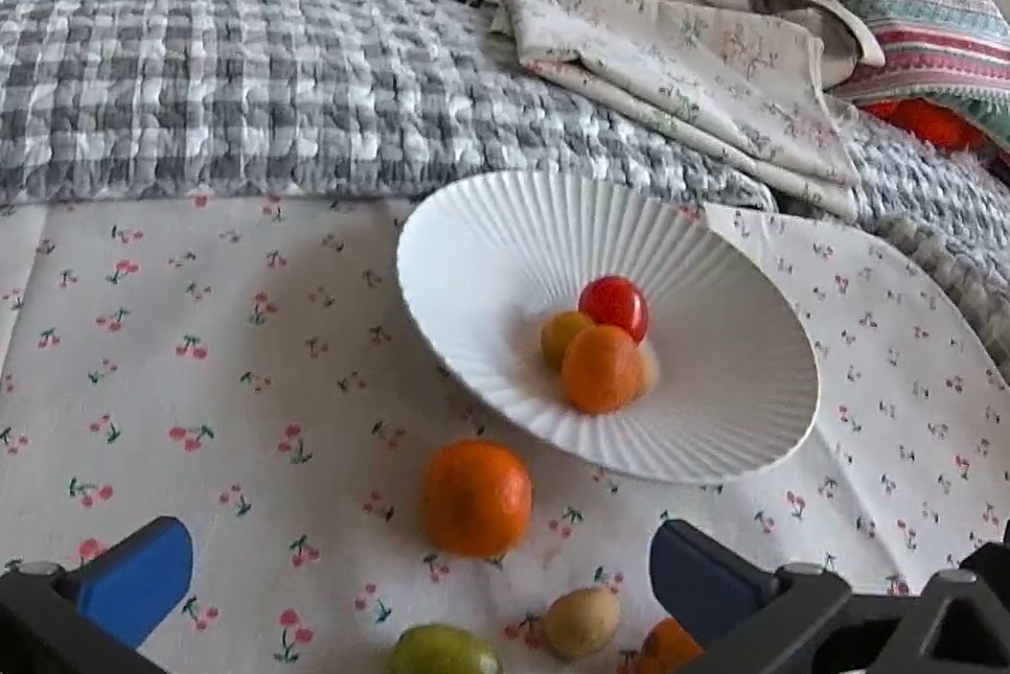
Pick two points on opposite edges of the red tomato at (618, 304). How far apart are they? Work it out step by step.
Real span ~ 3.5 cm
Edge pixels: (584, 288), (648, 318)
Span in the image = sqrt((648 - 584)**2 + (318 - 288)**2) = 71 px
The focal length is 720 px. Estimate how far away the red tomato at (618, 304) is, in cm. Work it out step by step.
Depth = focal length * real span / span in the image = 720 * 3.5 / 71 = 35.5 cm
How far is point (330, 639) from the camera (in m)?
0.226
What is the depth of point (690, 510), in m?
0.294
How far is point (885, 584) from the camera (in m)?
0.276
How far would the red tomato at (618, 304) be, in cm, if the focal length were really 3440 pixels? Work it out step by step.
Depth = focal length * real span / span in the image = 3440 * 3.5 / 71 = 169.6 cm
